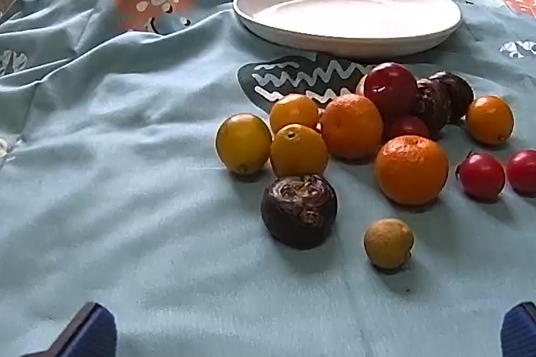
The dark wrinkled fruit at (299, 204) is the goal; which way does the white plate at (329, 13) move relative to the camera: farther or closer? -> closer
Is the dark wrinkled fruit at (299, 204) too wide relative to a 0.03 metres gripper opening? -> Yes
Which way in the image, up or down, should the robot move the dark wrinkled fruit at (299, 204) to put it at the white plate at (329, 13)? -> up
